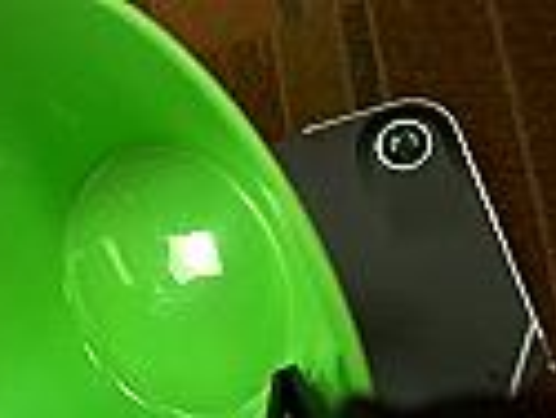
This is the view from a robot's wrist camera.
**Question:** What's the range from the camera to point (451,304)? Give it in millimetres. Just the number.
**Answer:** 434

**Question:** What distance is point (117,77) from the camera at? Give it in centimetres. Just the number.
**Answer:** 12.7

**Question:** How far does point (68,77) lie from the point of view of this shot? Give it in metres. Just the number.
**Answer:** 0.134

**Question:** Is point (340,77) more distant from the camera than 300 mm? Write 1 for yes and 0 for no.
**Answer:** 1

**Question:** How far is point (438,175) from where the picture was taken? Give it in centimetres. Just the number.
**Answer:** 45.2

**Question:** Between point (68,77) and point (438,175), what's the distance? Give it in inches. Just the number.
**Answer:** 15.8

